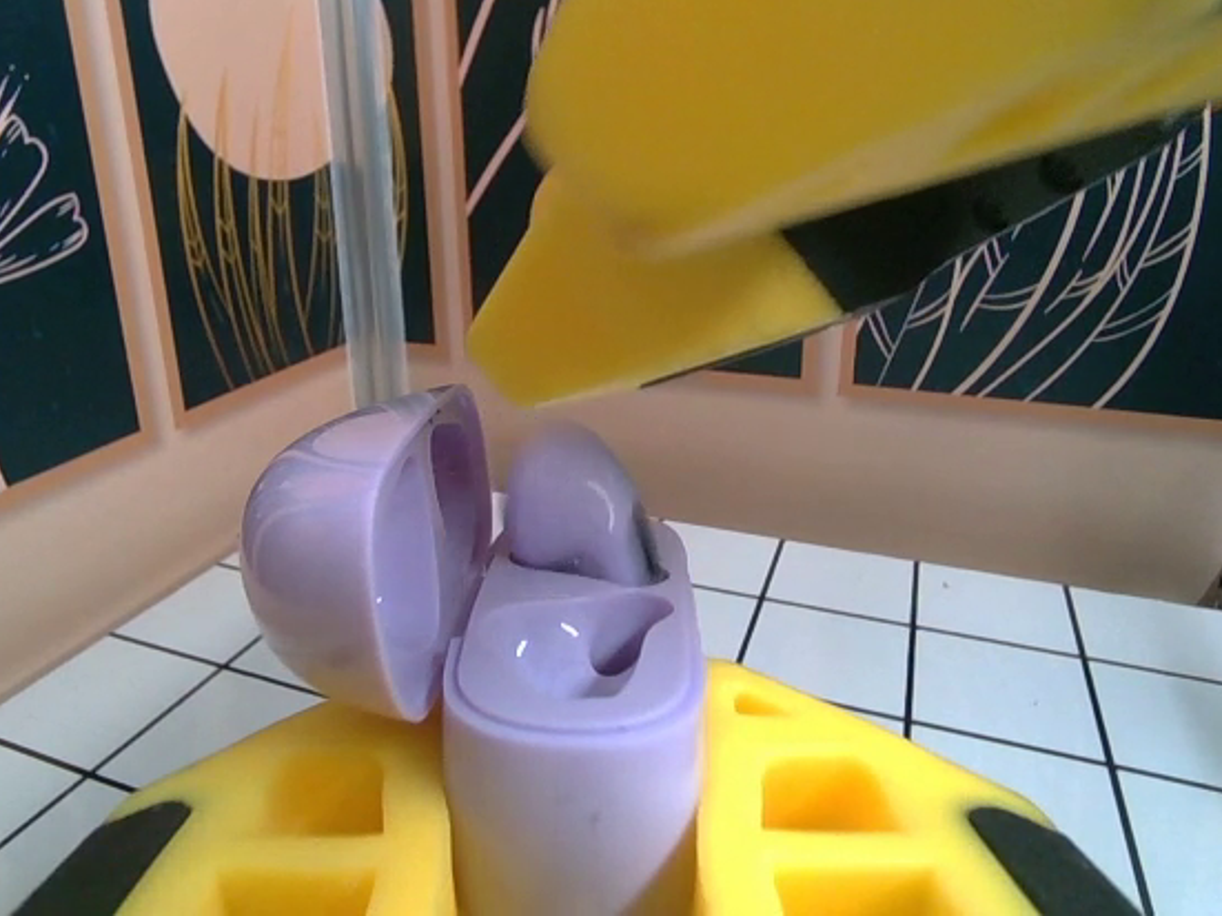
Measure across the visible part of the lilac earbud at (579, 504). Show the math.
Physical size ≈ 1.3 cm
Opposite edges: (506, 504), (639, 504)
Apparent size = 639 − 506 = 133 px
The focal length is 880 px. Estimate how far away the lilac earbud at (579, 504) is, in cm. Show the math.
Depth = focal length × physical size ÷ apparent size = 880 × 1.3 ÷ 133 = 8.6 cm
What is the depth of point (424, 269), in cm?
84.2
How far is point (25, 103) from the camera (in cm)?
52.9
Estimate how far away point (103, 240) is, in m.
0.590
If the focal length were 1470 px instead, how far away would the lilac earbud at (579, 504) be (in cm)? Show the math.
Depth = focal length × physical size ÷ apparent size = 1470 × 1.3 ÷ 133 = 14.4 cm
